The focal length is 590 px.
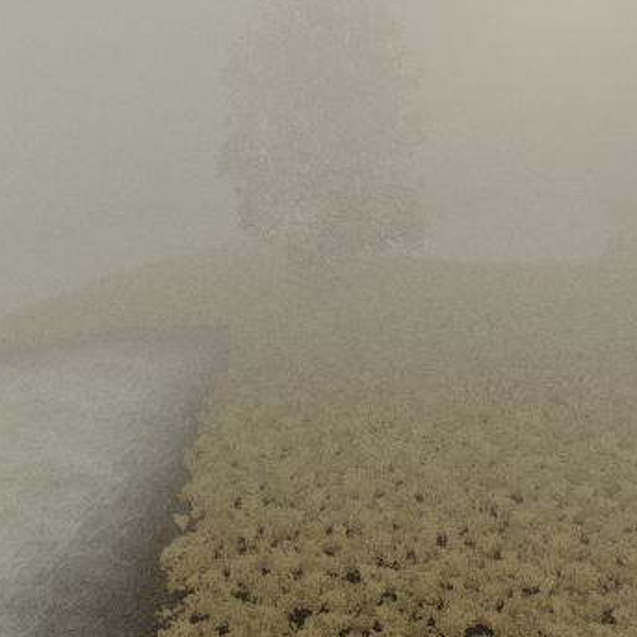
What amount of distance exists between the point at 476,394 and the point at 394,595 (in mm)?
11131

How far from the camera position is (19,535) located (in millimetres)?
16790

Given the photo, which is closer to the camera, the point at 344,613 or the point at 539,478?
the point at 344,613

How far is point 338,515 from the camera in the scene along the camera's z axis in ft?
54.6

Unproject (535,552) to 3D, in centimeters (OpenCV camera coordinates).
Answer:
(552, 612, 1563)

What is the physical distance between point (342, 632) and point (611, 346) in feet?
68.3

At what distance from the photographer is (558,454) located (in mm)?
19787

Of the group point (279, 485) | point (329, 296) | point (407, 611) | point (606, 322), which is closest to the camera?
point (407, 611)

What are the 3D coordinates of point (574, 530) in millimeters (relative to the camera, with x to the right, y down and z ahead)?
(6568, 5620, 16025)

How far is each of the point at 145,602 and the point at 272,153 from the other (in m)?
33.4

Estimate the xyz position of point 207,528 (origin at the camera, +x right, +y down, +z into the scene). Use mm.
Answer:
(-3234, 6105, 16271)

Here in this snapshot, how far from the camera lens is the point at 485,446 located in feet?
66.3

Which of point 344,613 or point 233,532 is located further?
point 233,532

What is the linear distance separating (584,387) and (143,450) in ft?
56.0

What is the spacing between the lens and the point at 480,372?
25.3 meters

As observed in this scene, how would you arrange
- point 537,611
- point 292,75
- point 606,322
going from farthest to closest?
1. point 292,75
2. point 606,322
3. point 537,611

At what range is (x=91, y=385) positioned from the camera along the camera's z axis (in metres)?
28.6

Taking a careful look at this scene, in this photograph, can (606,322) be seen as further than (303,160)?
No

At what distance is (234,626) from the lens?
12.8m
